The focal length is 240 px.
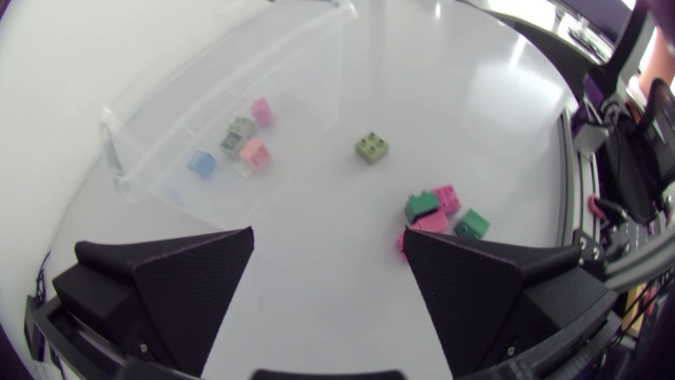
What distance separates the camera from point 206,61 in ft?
1.724

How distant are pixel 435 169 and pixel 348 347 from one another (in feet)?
0.790

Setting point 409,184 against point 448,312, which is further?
point 409,184

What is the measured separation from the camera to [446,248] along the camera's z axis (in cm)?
7.1

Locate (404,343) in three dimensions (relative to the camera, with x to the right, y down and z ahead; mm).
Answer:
(80, 179, 194)

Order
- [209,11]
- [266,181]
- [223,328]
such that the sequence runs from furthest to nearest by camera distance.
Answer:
[209,11], [266,181], [223,328]

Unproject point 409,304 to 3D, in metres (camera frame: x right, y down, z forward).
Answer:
(0.087, 0.141, 0.216)

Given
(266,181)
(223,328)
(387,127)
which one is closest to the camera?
(223,328)

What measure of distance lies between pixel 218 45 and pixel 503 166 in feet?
2.396

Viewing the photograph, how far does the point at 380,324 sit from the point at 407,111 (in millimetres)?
299

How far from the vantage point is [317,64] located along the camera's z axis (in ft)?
0.754

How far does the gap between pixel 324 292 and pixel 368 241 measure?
7.6cm

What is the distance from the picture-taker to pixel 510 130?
31.4 centimetres

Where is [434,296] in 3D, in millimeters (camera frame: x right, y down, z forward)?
(40, 47, 75)

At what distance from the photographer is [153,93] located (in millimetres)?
492

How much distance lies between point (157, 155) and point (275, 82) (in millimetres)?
111

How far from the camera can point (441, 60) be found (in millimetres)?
421

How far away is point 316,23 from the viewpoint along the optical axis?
0.182 meters

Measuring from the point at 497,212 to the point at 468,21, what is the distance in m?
0.631

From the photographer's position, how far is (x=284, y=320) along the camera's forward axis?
220mm

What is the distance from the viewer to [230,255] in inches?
3.14

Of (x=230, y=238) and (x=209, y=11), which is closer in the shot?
(x=230, y=238)

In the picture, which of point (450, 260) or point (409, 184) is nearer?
point (450, 260)
